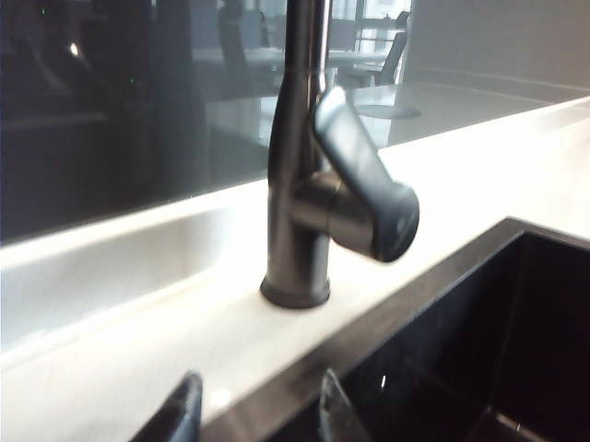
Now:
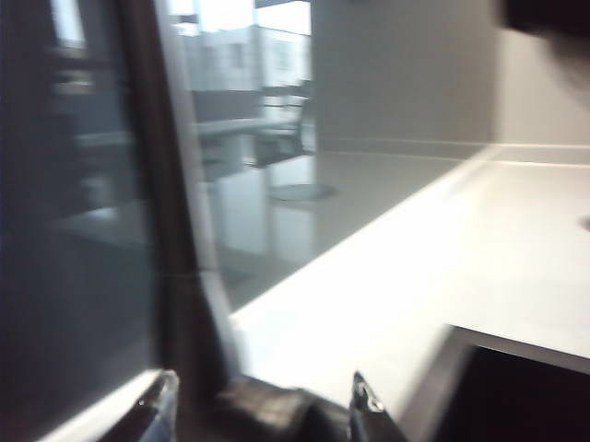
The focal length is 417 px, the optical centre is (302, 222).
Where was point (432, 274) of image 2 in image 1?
[504, 186]
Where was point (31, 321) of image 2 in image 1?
[182, 112]
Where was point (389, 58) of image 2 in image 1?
out of view
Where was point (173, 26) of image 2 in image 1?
out of view
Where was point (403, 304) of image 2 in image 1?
[469, 201]
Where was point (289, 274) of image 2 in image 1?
hidden
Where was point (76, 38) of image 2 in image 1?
out of view
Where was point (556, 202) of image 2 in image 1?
out of view
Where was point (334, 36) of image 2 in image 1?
out of view
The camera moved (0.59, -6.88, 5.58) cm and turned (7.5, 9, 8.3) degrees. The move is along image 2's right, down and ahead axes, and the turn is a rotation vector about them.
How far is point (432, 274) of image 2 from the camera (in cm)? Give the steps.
Same point in image 1: (504, 186)
Lens distortion: small
With the camera's turn undone = (504, 186) rotated by (-7.5, -9, -8.3) degrees = (425, 219)
Disparity in y = 219 - 274 = -55 px
Pixels from centre = 219 - 222 = -3 px
Depth = (focal length * move down - pixels from centre * move ahead) / disparity = (417 * (-6.88) - (-3) * 5.58) / (-55) = (-2868.96 - (-16.74)) / (-55) = -2852.22 / (-55) = 51.9 cm
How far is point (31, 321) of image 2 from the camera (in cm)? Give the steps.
Same point in image 1: (182, 112)
Lens distortion: small
With the camera's turn undone = (182, 112) rotated by (-7.5, -9, -8.3) degrees = (99, 188)
Disparity in y = 188 - 321 = -133 px
Pixels from centre = 188 - 222 = -34 px
Depth = (focal length * move down - pixels from centre * move ahead) / disparity = (417 * (-6.88) - (-34) * 5.58) / (-133) = (-2868.96 - (-189.72)) / (-133) = -2679.24 / (-133) = 20.1 cm
